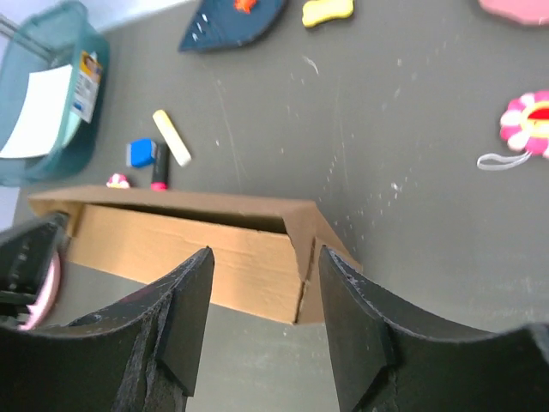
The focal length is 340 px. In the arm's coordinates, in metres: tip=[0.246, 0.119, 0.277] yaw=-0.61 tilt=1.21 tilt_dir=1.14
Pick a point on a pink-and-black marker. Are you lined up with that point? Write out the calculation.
Pink-and-black marker: pixel (159, 184)
Where the gripper would land if lowered vertically: (370, 288)
Error right in the image: about -0.309 m
Error up in the image: about 0.167 m
Image right, in the arm's axes = (cos(yaw), sin(yaw)) = (cos(-0.61), sin(-0.61)) = (0.820, -0.573)
Image up, in the arm's axes = (-sin(yaw), cos(yaw)) = (0.573, 0.820)
Move = error right * image right + error up * image up = -0.309 * (0.820, -0.573) + 0.167 * (0.573, 0.820) = (-0.158, 0.314) m
Target = tip + move = (0.246, 0.119) + (-0.158, 0.314) = (0.088, 0.433) m
Distance to move = sqrt((-0.158)^2 + 0.314^2) = 0.352 m
Lined up (within 0.02 m)? 0.352 >= 0.02, so no
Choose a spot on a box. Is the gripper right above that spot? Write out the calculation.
Box: pixel (132, 233)
Where the gripper would land if lowered vertically: (370, 288)
Error right in the image: about -0.176 m
Error up in the image: about 0.042 m
Image right, in the arm's axes = (cos(yaw), sin(yaw)) = (cos(-0.61), sin(-0.61)) = (0.820, -0.573)
Image up, in the arm's axes = (-sin(yaw), cos(yaw)) = (0.573, 0.820)
Move = error right * image right + error up * image up = -0.176 * (0.820, -0.573) + 0.042 * (0.573, 0.820) = (-0.120, 0.135) m
Target = tip + move = (0.246, 0.119) + (-0.120, 0.135) = (0.126, 0.254) m
Distance to move = sqrt((-0.120)^2 + 0.135^2) = 0.181 m
Lined up (within 0.02 m)? 0.181 >= 0.02, so no
